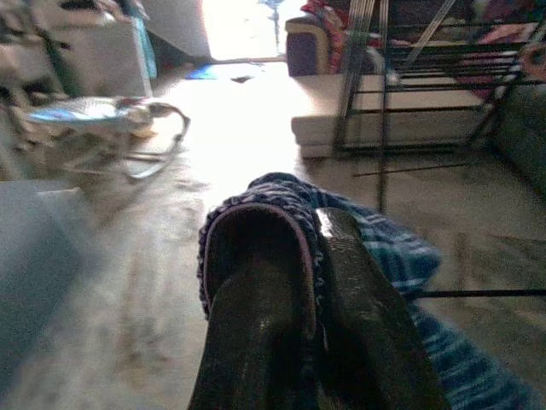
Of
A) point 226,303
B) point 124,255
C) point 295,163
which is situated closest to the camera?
point 226,303

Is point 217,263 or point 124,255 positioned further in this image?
point 124,255

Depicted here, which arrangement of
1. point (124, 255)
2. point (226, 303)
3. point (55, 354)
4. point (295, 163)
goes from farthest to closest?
point (295, 163) → point (124, 255) → point (55, 354) → point (226, 303)

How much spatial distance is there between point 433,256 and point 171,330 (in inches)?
33.11

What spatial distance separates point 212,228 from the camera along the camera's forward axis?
0.073m

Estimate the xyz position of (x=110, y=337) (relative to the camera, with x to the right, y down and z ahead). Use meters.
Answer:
(-0.401, 0.323, 0.838)

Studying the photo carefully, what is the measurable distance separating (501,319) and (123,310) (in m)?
0.941

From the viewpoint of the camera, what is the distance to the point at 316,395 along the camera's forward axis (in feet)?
0.211

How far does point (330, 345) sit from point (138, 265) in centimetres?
104.9

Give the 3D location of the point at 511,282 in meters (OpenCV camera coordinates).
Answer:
(0.619, 0.203, 0.903)

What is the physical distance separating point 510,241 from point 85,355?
1.182 m

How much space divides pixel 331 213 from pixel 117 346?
0.898 meters

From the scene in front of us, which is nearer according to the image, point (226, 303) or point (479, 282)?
point (226, 303)

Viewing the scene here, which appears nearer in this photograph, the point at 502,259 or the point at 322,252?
the point at 322,252

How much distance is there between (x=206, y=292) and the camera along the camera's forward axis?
0.077 meters

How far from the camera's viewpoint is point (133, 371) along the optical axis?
77.4 cm

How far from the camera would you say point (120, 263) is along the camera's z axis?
1.023 meters

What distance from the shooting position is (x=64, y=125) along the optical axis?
1.142 meters

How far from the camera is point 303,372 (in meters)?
0.063

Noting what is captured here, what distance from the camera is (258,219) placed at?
2.80 inches

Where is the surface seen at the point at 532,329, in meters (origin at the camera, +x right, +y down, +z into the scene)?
(0.606, 0.293, 0.813)

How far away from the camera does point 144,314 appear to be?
0.882 m

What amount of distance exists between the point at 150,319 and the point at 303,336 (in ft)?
2.989
